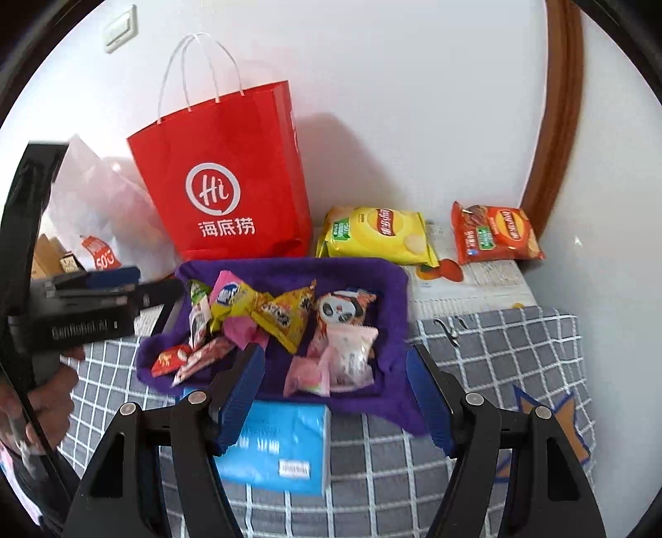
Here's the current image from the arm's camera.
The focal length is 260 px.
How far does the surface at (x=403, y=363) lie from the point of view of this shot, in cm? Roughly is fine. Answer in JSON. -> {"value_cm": 25}
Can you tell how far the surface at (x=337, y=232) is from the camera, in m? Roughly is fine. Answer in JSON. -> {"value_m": 0.39}
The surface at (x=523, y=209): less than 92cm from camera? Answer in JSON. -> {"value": true}
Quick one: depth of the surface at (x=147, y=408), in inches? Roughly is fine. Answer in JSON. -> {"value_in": 10}
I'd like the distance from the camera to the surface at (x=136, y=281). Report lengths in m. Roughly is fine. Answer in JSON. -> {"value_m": 0.18}
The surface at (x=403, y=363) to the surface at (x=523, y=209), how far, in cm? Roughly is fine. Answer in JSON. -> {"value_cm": 47}
